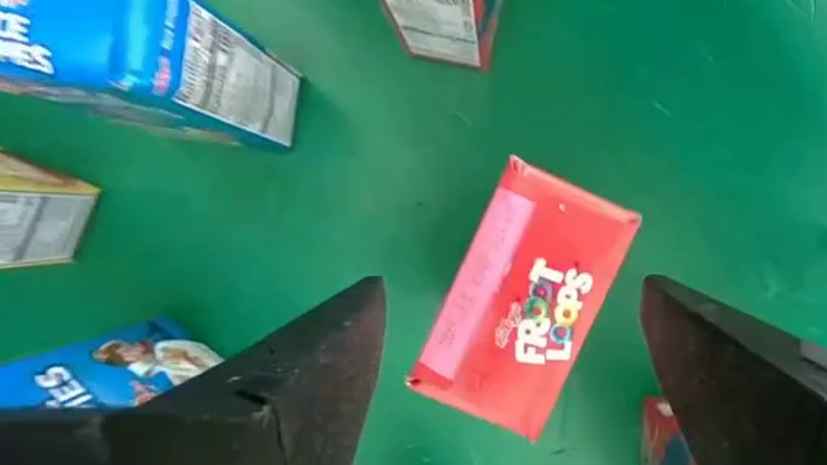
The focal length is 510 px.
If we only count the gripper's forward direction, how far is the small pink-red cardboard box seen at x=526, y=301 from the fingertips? 3.0 cm
